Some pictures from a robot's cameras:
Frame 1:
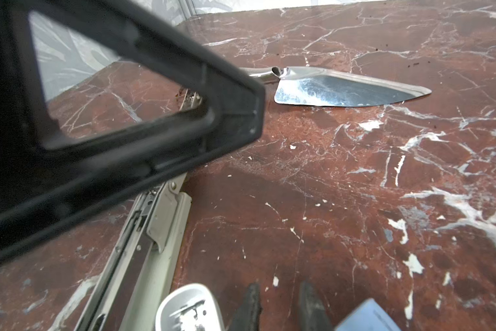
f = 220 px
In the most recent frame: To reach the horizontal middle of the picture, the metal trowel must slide left.
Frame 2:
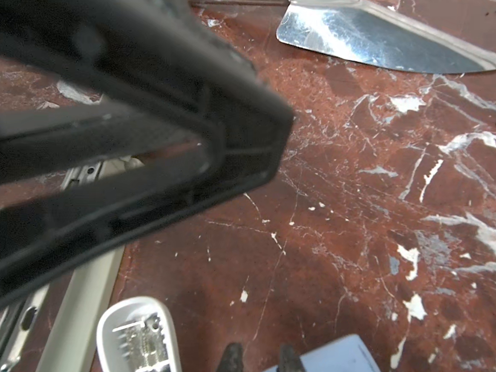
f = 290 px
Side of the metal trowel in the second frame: right.
